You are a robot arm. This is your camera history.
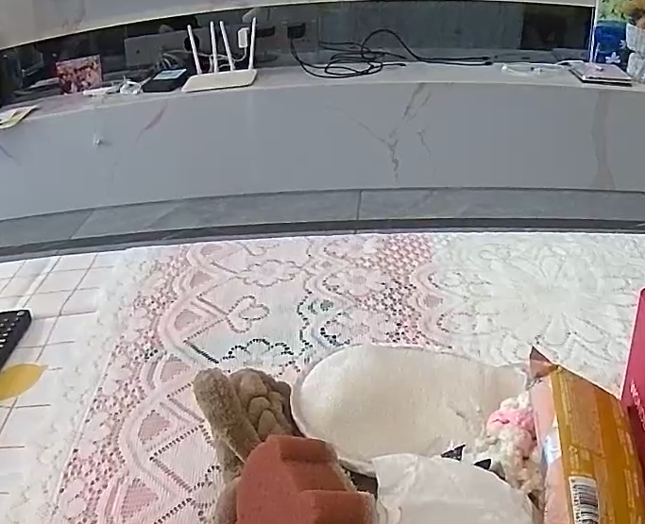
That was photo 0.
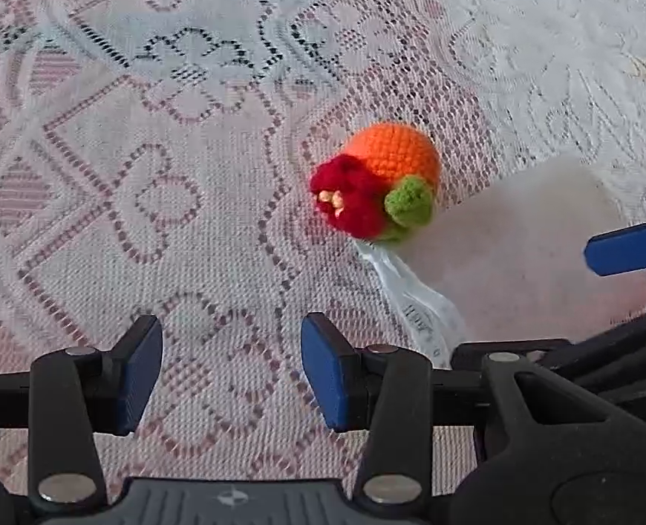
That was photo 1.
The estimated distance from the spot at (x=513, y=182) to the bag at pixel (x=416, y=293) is 0.09 meters.
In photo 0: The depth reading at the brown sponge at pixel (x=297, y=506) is 0.27 meters.
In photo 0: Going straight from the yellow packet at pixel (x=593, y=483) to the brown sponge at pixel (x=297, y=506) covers 0.15 meters.
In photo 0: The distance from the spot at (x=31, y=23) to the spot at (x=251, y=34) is 0.73 meters.
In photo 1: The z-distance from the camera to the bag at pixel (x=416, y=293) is 0.22 meters.
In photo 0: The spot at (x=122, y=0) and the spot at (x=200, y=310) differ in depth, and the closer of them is the spot at (x=200, y=310).
